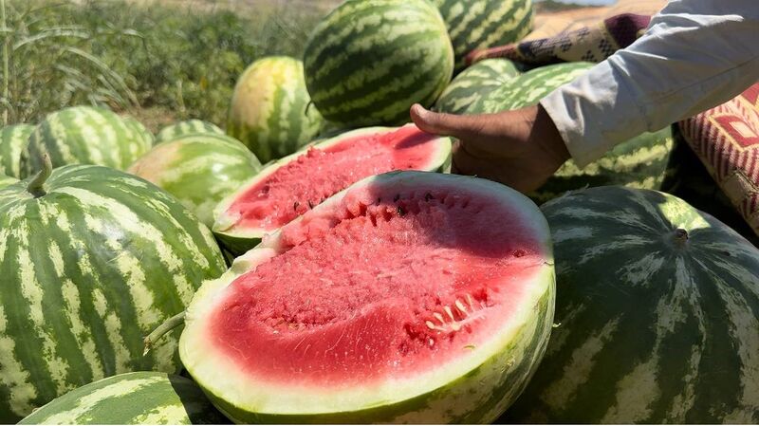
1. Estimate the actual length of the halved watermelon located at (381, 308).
Around 0.301 m.
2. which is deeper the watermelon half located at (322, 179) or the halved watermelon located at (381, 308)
The watermelon half.
